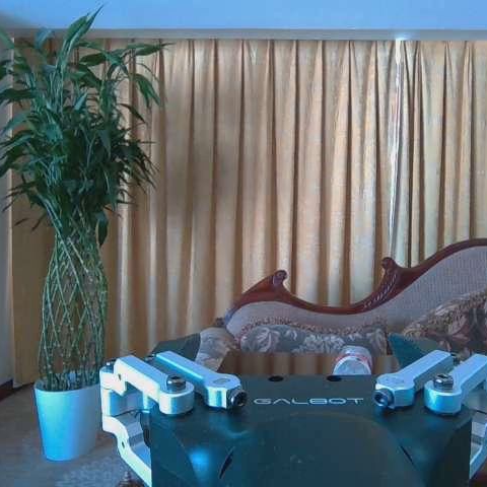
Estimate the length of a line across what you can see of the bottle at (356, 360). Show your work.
Actual span ≈ 6.4 cm
Endpoints: (336, 360), (371, 360)
Apparent span = 371 - 336 = 35 px
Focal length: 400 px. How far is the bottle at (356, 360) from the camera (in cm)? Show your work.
Depth = focal length * actual span / apparent span = 400 * 6.4 / 35 = 73.1 cm
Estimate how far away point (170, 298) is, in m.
2.64
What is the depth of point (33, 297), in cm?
263.9
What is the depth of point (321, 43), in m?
2.56
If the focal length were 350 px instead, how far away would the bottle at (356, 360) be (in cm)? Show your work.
Depth = focal length * actual span / apparent span = 350 * 6.4 / 35 = 64.0 cm
